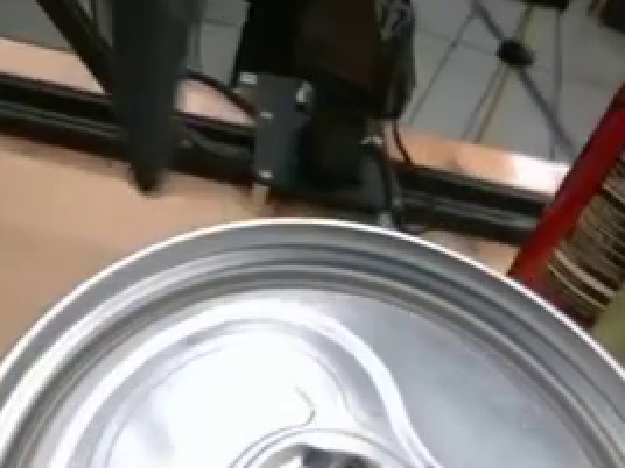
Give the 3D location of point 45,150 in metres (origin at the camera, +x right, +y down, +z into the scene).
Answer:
(-0.216, -0.069, 0.591)

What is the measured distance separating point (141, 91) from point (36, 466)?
0.103 metres

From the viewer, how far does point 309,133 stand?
2.131ft

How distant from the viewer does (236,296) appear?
0.073 meters

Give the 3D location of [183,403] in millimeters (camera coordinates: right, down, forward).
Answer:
(-11, 15, 65)

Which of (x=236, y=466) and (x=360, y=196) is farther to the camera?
(x=360, y=196)

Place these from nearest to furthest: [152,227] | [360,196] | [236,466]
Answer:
[236,466] < [152,227] < [360,196]

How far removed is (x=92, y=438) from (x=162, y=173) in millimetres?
99

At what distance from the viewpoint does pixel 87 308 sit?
0.066 meters

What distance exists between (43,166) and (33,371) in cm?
28.2

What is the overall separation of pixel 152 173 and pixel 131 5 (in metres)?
0.033

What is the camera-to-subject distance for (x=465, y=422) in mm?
70

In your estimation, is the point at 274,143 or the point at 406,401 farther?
the point at 274,143

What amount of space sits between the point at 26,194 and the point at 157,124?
17.5 cm

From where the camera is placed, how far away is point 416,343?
74 millimetres

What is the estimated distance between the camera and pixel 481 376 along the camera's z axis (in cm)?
7.3

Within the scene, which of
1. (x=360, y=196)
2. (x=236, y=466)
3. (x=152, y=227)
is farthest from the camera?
(x=360, y=196)

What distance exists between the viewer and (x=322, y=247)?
0.249 ft

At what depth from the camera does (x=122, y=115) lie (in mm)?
150

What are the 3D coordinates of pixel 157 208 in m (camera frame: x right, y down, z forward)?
(-0.068, -0.011, 0.323)

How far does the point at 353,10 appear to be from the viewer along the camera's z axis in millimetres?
567
